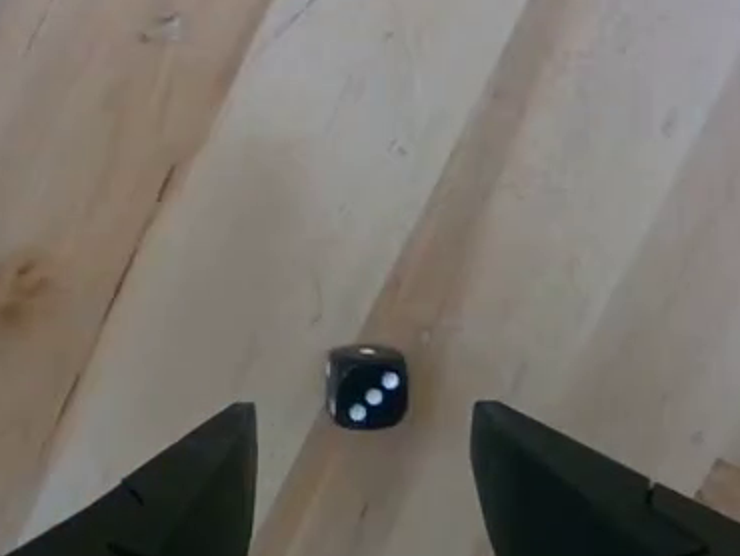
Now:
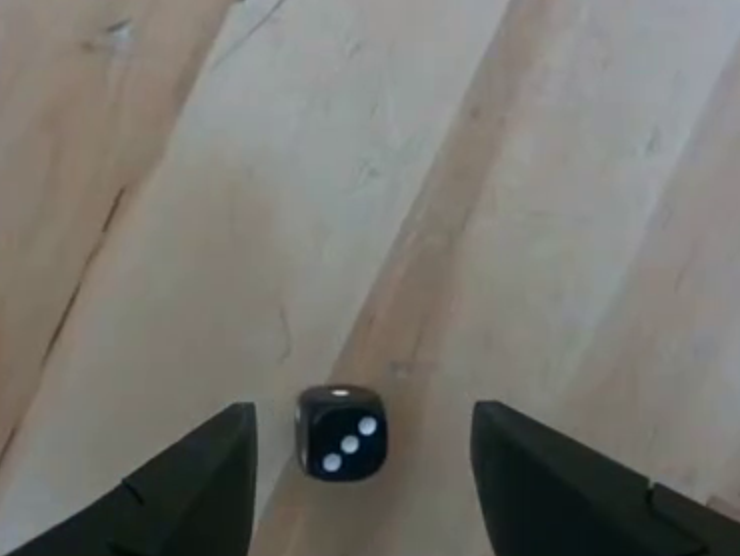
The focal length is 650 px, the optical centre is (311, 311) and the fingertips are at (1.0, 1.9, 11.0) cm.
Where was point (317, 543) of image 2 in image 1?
[342, 487]
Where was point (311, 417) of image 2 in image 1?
[339, 371]
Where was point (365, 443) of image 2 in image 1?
[388, 395]
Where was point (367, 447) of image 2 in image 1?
[390, 399]
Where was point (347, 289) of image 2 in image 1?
[374, 258]
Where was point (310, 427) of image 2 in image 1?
[339, 380]
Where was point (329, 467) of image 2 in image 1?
[355, 416]
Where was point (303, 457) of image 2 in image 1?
[331, 406]
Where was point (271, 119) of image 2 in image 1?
[307, 102]
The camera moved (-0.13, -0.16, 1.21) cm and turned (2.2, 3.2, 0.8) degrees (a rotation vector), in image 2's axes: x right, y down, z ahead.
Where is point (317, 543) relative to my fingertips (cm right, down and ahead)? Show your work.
Match in image 1: (342, 487)
Lens distortion: small
With the camera's turn undone = (342, 487) rotated by (-2.2, -3.2, -0.8) degrees = (308, 514)
Disparity in y = 514 - 543 = -29 px
Pixels from centre = 514 - 311 = 203 px
Depth = (focal length · move down - pixels from centre · move ahead) / disparity = (650 · (-0.16) - 203 · 1.21) / (-29) = (-104 - 245.63) / (-29) = -349.63 / (-29) = 12.1 cm
Right of the camera = (x - centre x) · depth / focal length = (317 - 311) · 12.1 / 650 = 0.1 cm
Down from the camera = (y - centre y) · depth / focal length = (543 - 311) · 12.1 / 650 = 4.3 cm
From the fingertips = (right, down, depth) - fingertips = (0.1, 4.3, 12.1) - (1.0, 1.9, 11.0) = (-0.9, 2.4, 1.1) cm
If I closed now, would that point be between the fingertips? no
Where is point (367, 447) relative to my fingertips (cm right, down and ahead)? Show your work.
Match in image 1: (390, 399)
Lens distortion: small
With the camera's turn undone = (390, 399) rotated by (-2.2, -3.2, -0.8) degrees = (355, 423)
Disparity in y = 423 - 447 = -24 px
Pixels from centre = 423 - 311 = 112 px
Depth = (focal length · move down - pixels from centre · move ahead) / disparity = (650 · (-0.16) - 112 · 1.21) / (-24) = (-104 - 135.52) / (-24) = -239.52 / (-24) = 10.0 cm
Right of the camera = (x - centre x) · depth / focal length = (367 - 311) · 10.0 / 650 = 0.9 cm
Down from the camera = (y - centre y) · depth / focal length = (447 - 311) · 10.0 / 650 = 2.1 cm
From the fingertips = (right, down, depth) - fingertips = (0.9, 2.1, 10.0) - (1.0, 1.9, 11.0) = (-0.1, 0.2, -1.0) cm
If I closed now, would that point be between the fingertips? yes
